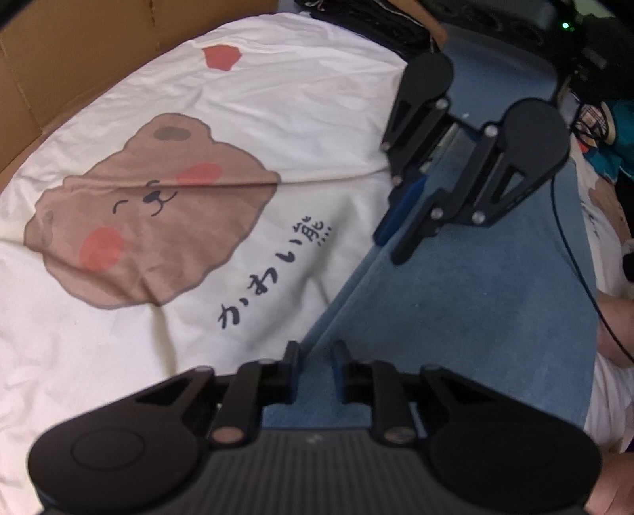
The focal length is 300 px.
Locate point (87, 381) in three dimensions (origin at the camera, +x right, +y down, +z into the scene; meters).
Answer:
(-0.136, 0.063, 0.123)

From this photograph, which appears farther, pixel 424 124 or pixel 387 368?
pixel 424 124

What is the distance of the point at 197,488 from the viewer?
38 millimetres

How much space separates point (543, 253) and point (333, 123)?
0.235m

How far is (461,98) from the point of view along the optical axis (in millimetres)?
132

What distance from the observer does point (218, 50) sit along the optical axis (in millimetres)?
264

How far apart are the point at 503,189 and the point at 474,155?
0.082ft

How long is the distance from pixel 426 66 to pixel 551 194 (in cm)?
23.8

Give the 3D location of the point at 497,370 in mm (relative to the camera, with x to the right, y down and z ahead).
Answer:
(128, 68, 170)

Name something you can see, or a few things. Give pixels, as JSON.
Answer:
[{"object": "thin cable", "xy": [572, 258]}, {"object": "cardboard wall", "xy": [60, 60]}]

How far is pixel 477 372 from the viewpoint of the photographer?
0.168 metres

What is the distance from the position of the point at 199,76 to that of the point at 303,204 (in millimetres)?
207

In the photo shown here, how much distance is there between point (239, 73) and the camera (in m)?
0.249

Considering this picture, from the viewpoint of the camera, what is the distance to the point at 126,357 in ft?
0.444

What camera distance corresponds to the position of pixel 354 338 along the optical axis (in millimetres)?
165

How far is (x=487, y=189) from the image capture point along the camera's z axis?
0.134 meters

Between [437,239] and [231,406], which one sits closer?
[231,406]

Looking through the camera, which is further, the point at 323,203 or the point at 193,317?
the point at 323,203
